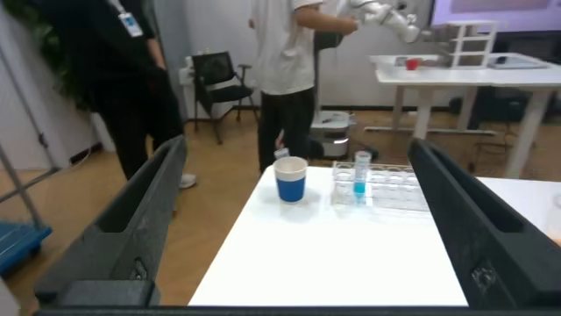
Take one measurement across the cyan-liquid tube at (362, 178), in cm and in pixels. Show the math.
True span ≈ 9.8 cm
Endpoints: (362, 194), (363, 151)
Span in pixels = sqrt((363 - 362)^2 + (194 - 151)^2) = 43 px
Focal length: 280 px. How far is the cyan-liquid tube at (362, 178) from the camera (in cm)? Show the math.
Depth = focal length * true span / span in pixels = 280 * 9.8 / 43 = 63.8 cm
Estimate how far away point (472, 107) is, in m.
2.700
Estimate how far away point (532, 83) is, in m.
1.495
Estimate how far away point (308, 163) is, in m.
2.321
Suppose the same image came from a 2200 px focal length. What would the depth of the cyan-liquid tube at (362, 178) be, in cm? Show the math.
Depth = focal length * true span / span in pixels = 2200 * 9.8 / 43 = 501.4 cm
